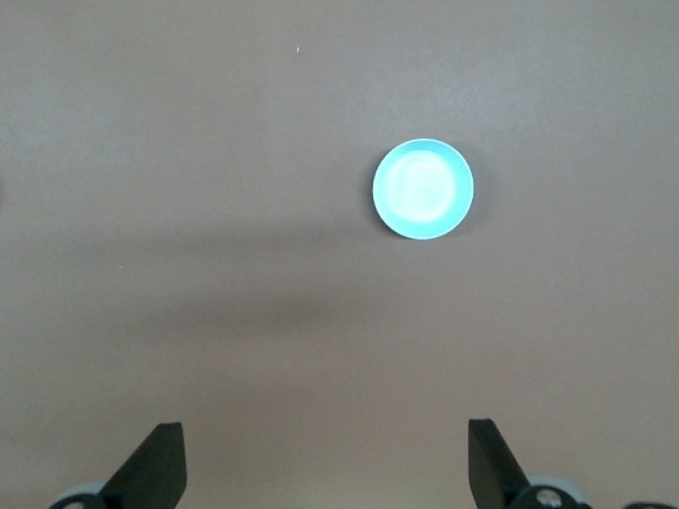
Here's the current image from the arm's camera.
1. How much distance separates the camera from the surface at 562,366? In millimetres, please. Answer in JSON.
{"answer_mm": 645}
2. Depth reading at the surface at 438,121? In millimetres, please. Answer in JSON.
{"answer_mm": 595}
3. What's the camera's distance to the surface at 117,101? In millimetres, please. Answer in JSON.
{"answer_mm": 620}
